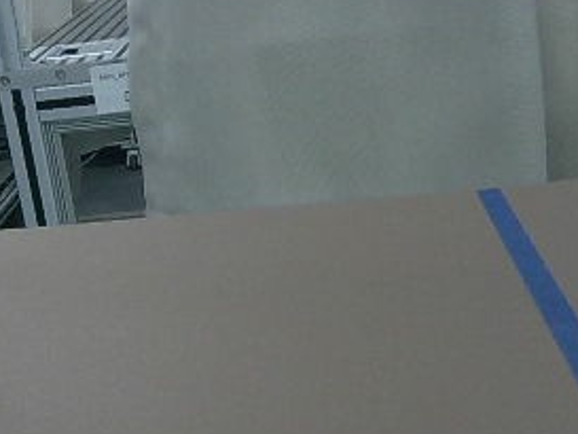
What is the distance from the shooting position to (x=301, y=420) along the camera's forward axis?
29.1cm

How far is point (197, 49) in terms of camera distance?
3.156 ft

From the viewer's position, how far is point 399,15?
95.1cm

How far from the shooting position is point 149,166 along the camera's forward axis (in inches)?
39.94

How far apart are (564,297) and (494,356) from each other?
0.155 feet

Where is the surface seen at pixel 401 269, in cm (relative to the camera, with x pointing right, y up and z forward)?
(4.3, -2.0, 38.2)

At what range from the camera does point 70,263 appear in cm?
42.7

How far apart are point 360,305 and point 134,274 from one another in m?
0.105

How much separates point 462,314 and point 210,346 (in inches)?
3.45

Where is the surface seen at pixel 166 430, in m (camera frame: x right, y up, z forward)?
(-0.037, -0.064, 0.294)

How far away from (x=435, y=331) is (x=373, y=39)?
66.4cm

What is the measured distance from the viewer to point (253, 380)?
317mm

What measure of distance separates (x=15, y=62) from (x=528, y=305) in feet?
2.548

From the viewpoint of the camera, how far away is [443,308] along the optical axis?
1.150 feet

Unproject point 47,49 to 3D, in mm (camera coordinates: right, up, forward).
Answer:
(-273, 189, 1095)

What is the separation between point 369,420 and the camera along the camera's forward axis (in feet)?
0.944

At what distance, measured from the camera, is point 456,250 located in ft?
1.291
